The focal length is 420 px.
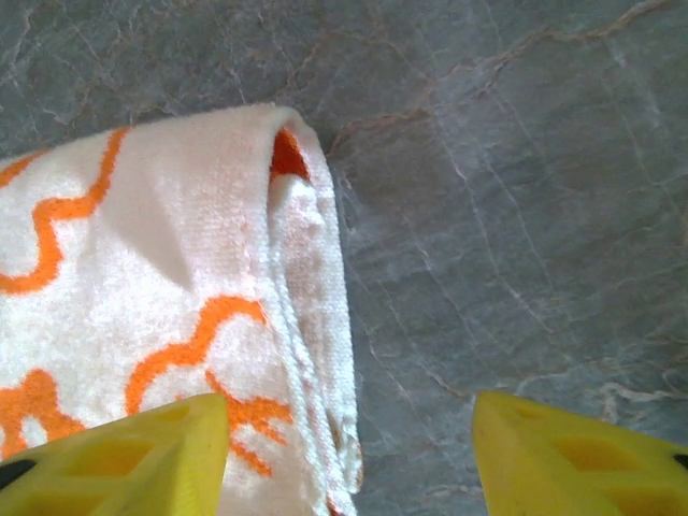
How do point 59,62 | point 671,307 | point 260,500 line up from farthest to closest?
point 59,62 > point 260,500 > point 671,307

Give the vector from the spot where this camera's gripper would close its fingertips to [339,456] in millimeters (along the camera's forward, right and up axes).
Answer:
(25, -3, -22)

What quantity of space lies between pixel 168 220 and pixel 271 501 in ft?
0.275

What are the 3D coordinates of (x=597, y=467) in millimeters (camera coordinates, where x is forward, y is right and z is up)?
(72, 43, -37)

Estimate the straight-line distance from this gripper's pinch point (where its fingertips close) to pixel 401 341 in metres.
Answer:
0.034

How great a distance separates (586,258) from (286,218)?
0.076 m

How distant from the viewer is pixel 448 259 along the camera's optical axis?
115mm

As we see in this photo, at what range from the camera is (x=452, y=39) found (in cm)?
10.8

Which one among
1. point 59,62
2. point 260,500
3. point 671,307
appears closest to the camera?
point 671,307

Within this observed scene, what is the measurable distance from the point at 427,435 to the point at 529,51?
0.107m

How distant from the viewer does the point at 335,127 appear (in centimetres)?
12.0

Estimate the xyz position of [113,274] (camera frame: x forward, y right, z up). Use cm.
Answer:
(12.5, -7.1, -0.6)

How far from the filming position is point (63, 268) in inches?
5.20

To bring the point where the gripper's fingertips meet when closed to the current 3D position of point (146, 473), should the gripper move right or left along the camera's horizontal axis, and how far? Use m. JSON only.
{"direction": "left", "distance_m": 0.030}

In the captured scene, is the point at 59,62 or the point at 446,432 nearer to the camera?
the point at 446,432

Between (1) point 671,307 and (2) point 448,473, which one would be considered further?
(2) point 448,473

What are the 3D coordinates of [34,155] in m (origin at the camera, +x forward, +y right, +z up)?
(0.137, -0.103, 0.033)

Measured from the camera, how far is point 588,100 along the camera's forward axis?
0.100 m

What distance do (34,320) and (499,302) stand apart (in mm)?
149

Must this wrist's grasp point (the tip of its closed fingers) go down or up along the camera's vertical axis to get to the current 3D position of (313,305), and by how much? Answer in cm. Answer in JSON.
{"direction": "up", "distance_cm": 2.1}

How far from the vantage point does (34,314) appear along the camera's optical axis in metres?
0.139

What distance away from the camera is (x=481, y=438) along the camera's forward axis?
89mm

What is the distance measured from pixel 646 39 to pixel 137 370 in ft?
0.530

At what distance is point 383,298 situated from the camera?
12.2cm

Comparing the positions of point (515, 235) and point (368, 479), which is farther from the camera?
point (368, 479)

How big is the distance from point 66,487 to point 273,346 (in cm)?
5.5

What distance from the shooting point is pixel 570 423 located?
0.243 ft
